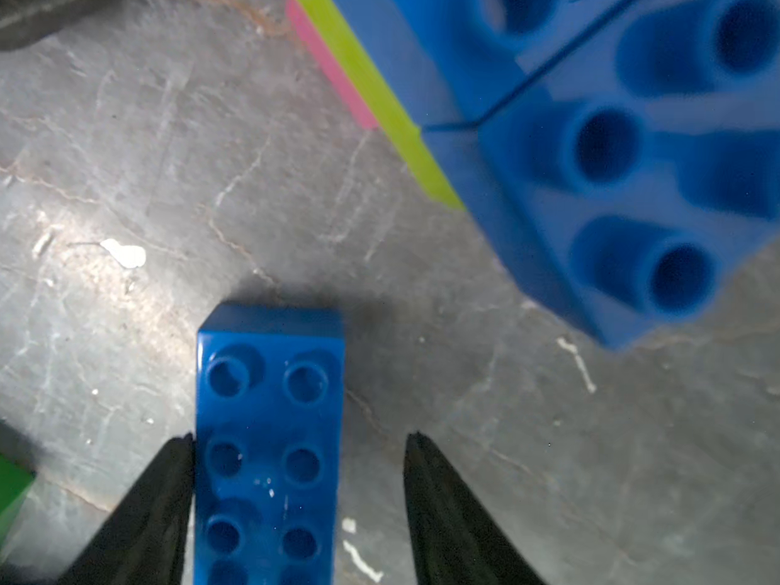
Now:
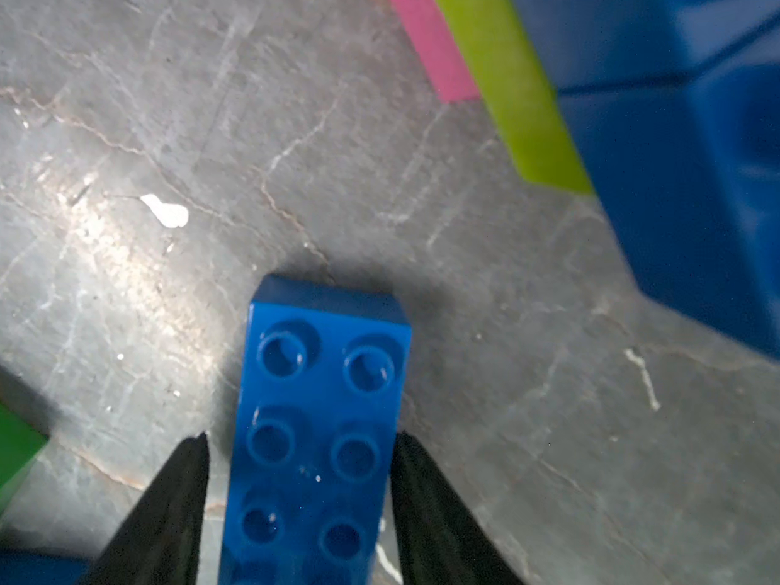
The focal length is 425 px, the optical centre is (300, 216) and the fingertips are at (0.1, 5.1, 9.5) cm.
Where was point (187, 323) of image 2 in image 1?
[153, 354]
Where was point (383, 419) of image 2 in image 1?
[325, 427]
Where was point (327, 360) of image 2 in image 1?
[269, 378]
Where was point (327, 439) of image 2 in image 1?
[276, 451]
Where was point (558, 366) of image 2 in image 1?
[497, 360]
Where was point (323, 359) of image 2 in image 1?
[266, 378]
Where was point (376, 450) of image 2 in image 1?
[321, 457]
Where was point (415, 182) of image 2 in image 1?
[348, 204]
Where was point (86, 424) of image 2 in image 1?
[69, 458]
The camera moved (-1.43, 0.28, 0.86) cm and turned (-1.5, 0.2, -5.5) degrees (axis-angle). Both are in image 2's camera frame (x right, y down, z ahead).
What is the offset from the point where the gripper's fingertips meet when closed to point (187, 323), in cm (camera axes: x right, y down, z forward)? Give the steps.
Match in image 1: (153, 354)
Lens distortion: small
Corrected for the turn = (153, 354) rotated by (1.5, -0.2, 5.5) degrees = (141, 327)
Parallax in x = 141 − 187 = -46 px
Pixels from centre = 141 − 300 = -159 px
Depth = (focal length × move right − pixels from centre × move ahead) ÷ parallax = (425 × (-1.43) − (-159) × 0.86) ÷ (-46) = (-607.75 − (-136.74)) ÷ (-46) = -471.01 ÷ (-46) = 10.2 cm
Right of the camera ≈ -2.7 cm
Down from the camera ≈ 2.4 cm
Offset = (right, down, depth) − fingertips = (-2.7, 2.4, 10.2) − (0.1, 5.1, 9.5) = (-2.8, -2.7, 0.7) cm
Would closing now pinch that exact spot? no
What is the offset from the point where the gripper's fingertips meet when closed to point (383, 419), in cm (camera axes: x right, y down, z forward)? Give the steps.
Match in image 1: (325, 427)
Lens distortion: small
Corrected for the turn = (325, 427) rotated by (1.5, -0.2, 5.5) degrees = (304, 415)
Parallax in x = 304 − 383 = -79 px
Pixels from centre = 304 − 300 = 4 px
Depth = (focal length × move right − pixels from centre × move ahead) ÷ parallax = (425 × (-1.43) − 4 × 0.86) ÷ (-79) = (-607.75 − 3.44) ÷ (-79) = -611.19 ÷ (-79) = 7.7 cm
Right of the camera ≈ 1.5 cm
Down from the camera ≈ 3.5 cm
Offset = (right, down, depth) − fingertips = (1.5, 3.5, 7.7) − (0.1, 5.1, 9.5) = (1.4, -1.6, -1.8) cm
Would closing now pinch that exact spot? no
